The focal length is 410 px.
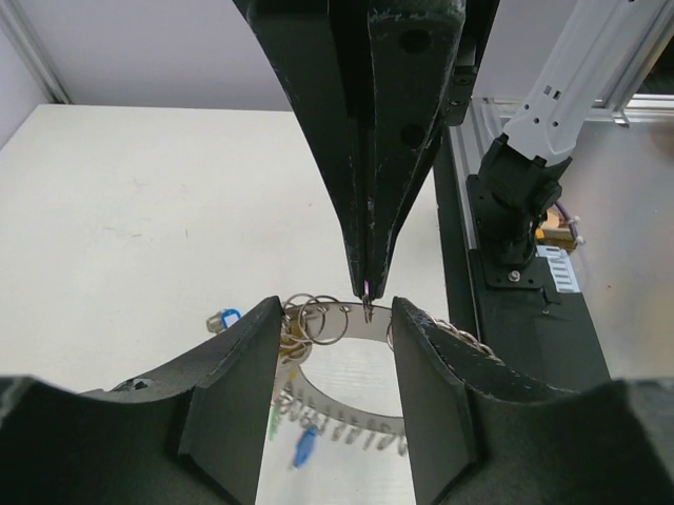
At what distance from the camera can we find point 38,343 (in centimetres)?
46.8

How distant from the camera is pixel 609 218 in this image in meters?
0.580

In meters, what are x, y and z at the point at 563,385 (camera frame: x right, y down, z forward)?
(0.240, 0.135, 0.437)

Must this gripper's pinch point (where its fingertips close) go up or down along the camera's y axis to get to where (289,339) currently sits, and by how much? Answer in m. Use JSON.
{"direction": "down", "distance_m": 0.021}

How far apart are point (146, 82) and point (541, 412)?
2.894 feet

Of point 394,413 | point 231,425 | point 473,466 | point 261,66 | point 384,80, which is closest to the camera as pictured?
point 473,466

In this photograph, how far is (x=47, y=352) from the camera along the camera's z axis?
18.15 inches

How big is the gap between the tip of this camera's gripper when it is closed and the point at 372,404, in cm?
31.3

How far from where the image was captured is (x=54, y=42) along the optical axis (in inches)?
27.96

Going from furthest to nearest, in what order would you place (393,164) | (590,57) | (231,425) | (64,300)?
1. (64,300)
2. (590,57)
3. (393,164)
4. (231,425)

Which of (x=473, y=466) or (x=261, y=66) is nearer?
(x=473, y=466)

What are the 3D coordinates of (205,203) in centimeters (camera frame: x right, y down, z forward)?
(-19.3, -8.0, 59.6)

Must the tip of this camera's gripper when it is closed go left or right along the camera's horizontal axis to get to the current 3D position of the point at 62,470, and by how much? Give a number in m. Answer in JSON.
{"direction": "left", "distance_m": 0.025}

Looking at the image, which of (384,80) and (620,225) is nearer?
(384,80)

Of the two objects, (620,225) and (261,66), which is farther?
(261,66)

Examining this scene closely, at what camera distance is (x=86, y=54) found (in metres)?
0.723

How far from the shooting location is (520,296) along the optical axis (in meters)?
0.503

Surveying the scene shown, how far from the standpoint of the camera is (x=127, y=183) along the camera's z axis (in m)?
0.621

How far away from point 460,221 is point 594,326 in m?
0.211

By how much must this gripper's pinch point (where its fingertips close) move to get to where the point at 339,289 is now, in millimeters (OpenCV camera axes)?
(2, 21, 363)

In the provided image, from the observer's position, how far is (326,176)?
0.151 meters

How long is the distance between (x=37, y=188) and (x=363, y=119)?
667mm

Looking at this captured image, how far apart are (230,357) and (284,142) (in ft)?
2.061

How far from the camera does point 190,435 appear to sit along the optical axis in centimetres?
6.2

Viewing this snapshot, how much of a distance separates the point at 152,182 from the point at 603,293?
2.104 feet

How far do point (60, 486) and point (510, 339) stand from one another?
19.29 inches

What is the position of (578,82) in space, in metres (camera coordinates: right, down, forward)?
(0.218, -0.161, 0.373)
